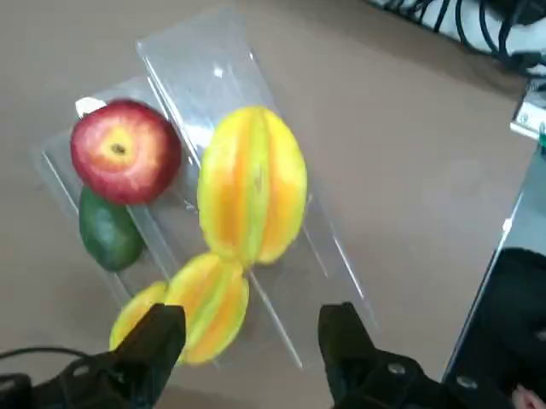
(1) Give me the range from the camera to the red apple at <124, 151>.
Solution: 0.234 metres.
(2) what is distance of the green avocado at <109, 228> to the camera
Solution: 0.312 metres.
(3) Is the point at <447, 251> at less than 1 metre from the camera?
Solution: Yep.
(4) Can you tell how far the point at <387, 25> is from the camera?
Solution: 0.400 metres.
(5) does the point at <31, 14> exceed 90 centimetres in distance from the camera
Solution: Nope.
